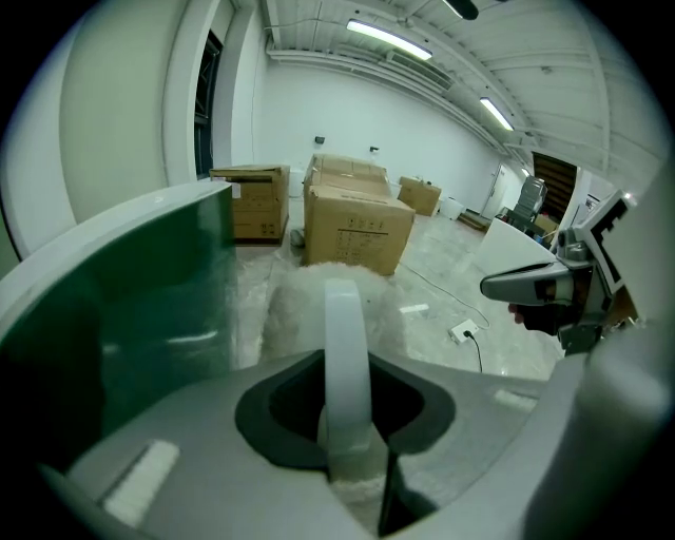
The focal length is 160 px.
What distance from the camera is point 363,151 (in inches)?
101.55

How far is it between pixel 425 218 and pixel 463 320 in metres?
2.465

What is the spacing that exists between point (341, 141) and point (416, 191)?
167.2 cm

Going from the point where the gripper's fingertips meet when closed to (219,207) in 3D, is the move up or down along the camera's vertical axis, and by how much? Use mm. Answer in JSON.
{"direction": "up", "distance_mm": 199}

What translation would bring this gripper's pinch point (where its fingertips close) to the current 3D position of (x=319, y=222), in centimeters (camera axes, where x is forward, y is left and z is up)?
(60.2, 9.2, 28.5)

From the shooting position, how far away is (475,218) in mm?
3461

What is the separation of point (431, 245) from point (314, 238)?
58.19 inches

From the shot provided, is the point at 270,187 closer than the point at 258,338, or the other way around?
the point at 258,338

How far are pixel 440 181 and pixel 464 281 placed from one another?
336.4cm

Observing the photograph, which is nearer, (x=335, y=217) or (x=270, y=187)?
(x=335, y=217)

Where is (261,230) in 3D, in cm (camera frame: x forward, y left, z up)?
(101.9, 52.5, 28.9)

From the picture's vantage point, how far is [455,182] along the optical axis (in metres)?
3.221

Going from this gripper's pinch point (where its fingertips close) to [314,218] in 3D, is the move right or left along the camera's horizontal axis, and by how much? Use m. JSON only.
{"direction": "left", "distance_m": 0.110}

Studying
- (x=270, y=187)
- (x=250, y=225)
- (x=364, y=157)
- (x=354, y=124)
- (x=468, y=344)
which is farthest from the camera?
(x=364, y=157)

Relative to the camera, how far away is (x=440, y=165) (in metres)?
2.900

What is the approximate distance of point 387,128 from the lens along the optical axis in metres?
2.338

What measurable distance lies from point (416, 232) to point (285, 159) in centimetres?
248.1

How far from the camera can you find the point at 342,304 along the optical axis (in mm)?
98

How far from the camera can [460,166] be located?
294.5 centimetres

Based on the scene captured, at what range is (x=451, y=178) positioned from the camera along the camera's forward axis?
3.139 metres

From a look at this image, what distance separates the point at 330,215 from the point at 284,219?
2.079 feet

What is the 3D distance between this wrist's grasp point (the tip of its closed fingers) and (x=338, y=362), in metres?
0.032

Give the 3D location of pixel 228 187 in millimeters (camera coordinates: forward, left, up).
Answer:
(353, 296, 232)

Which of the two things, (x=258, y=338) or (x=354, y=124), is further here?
(x=354, y=124)

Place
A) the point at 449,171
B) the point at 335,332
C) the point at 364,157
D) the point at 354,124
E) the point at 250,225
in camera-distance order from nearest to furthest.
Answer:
the point at 335,332
the point at 250,225
the point at 354,124
the point at 364,157
the point at 449,171

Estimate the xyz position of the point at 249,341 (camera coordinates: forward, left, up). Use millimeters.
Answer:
(544, 340, -267)

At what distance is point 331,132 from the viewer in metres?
2.280
